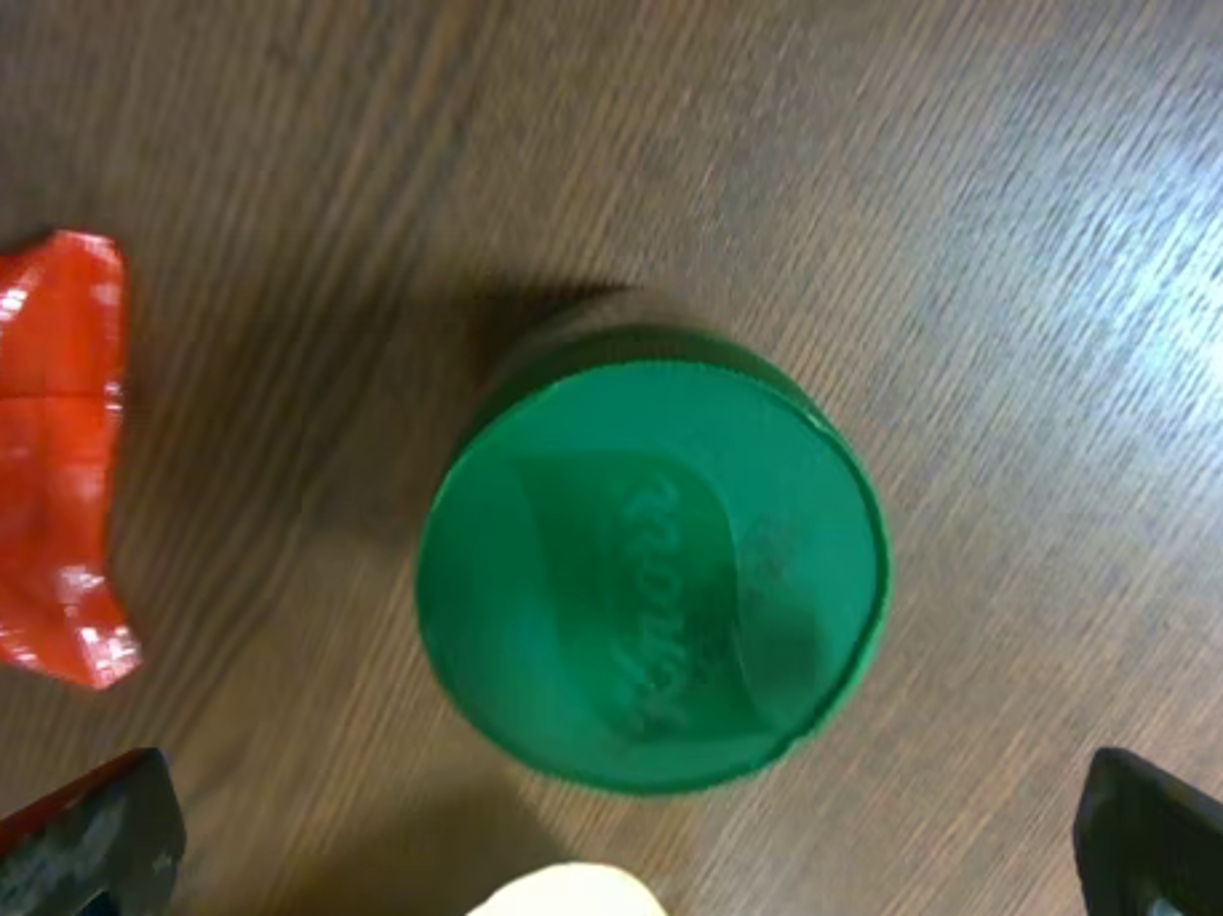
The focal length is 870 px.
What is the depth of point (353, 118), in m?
0.174
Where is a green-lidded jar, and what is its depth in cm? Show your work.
Position in the image: (655, 556)
Edges: (464, 449), (844, 691)
Apparent size = √((844 - 464)² + (691 - 449)²) = 451 px
Real size ≈ 6.3 cm
Distance = focal length × real size / apparent size = 870 × 6.3 / 451 = 12.2 cm
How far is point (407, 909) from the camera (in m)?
0.237
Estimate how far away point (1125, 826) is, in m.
0.079
